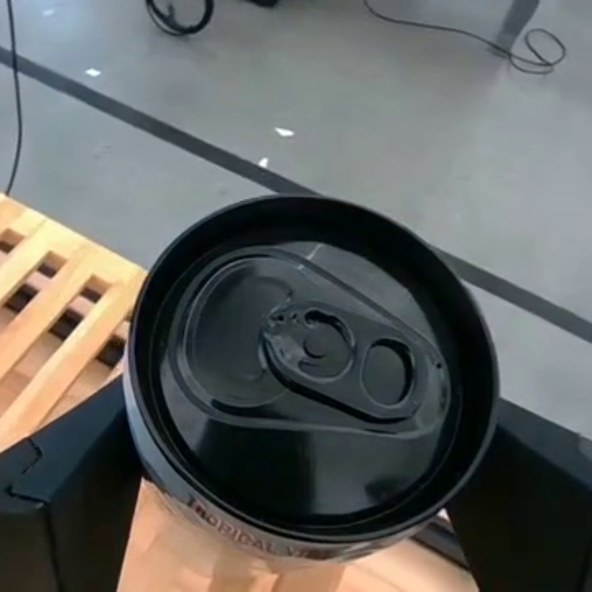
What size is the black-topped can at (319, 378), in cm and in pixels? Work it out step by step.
True size ≈ 5.7 cm
Endpoints: (125, 378), (495, 378)
Size in pixels = 495 - 125 = 370 px
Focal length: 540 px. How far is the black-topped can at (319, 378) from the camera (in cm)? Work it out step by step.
Depth = focal length × true size / size in pixels = 540 × 5.7 / 370 = 8.3 cm
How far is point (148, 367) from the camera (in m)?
0.081
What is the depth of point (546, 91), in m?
2.168
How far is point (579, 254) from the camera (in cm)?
172.3
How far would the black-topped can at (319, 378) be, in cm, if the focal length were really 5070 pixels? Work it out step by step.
Depth = focal length × true size / size in pixels = 5070 × 5.7 / 370 = 78.1 cm
